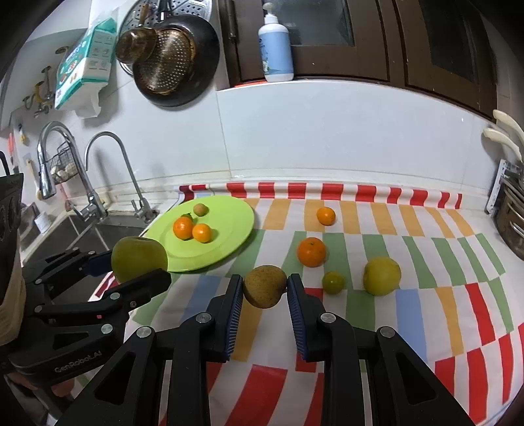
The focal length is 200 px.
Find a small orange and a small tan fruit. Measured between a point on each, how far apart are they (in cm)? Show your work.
Small orange: pixel (311, 249), depth ≈ 26.3 cm
Small tan fruit: pixel (264, 284), depth ≈ 11.0 cm
Difference in the image plane ≈ 6.2 cm
Depth difference = 26.3 - 11.0 = 15.3 cm
Distance = sqrt(difference in the image plane^2 + depth difference^2) = sqrt(6.2^2 + 15.3^2) = 16.5 cm
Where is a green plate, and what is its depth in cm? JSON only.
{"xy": [230, 218], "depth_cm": 38.8}
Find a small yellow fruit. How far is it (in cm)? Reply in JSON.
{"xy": [383, 274], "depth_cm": 20.1}
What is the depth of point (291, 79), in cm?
32.5
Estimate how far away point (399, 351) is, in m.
0.05
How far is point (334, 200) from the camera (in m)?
0.41
